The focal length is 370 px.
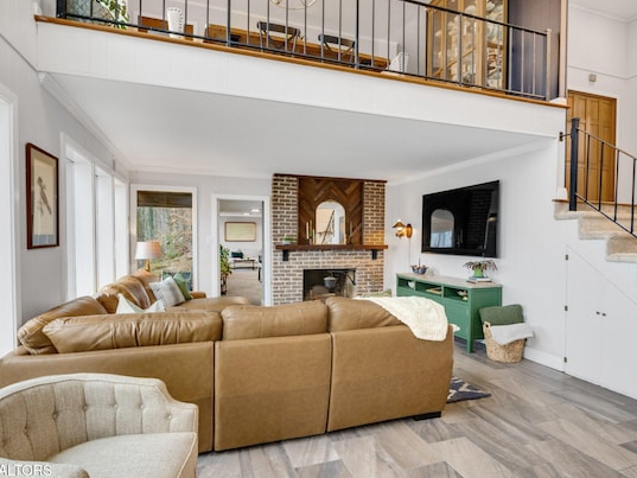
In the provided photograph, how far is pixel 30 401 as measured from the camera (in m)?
1.42

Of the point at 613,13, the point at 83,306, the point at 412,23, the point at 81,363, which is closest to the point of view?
the point at 81,363

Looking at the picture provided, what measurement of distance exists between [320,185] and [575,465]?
5.38 meters

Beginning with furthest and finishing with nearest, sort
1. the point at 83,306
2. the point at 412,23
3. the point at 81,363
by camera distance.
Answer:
the point at 412,23, the point at 83,306, the point at 81,363

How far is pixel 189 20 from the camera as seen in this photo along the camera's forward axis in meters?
5.56

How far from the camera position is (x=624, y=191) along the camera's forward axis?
16.5 ft

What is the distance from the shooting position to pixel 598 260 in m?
3.47

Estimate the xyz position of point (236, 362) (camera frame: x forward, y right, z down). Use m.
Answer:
(2.13, -0.47, 0.71)

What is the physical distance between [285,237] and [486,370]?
3.84 meters

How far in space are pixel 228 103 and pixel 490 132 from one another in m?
2.51

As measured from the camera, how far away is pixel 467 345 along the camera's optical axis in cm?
430

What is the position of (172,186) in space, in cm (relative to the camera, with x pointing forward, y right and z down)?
(603, -235, -84)

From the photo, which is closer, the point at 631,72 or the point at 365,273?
the point at 631,72

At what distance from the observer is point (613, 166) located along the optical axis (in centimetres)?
497

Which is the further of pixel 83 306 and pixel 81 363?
pixel 83 306

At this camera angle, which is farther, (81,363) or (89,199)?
(89,199)

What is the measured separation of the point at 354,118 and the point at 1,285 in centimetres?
271

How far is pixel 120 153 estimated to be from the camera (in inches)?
190

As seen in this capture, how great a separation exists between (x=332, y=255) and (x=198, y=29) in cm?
420

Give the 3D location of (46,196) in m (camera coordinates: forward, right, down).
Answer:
(2.52, -1.82, -0.29)

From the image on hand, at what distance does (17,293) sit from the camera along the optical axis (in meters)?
2.10

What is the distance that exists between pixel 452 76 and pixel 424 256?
274cm

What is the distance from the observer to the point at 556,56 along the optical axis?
398 centimetres
